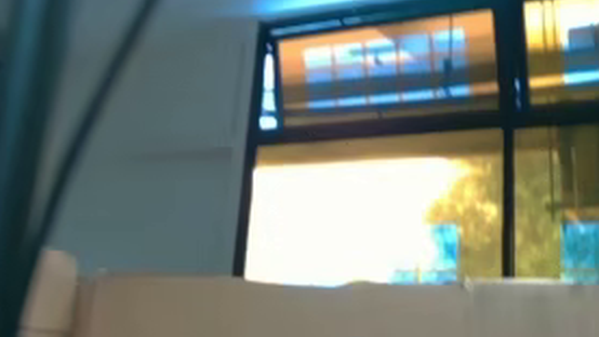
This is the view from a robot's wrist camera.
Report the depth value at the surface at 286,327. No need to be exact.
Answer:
1.1m.
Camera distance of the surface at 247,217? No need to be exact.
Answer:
3.4m.
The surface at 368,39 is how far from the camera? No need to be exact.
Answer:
3.3m.
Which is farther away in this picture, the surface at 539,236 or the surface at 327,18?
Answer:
The surface at 327,18.
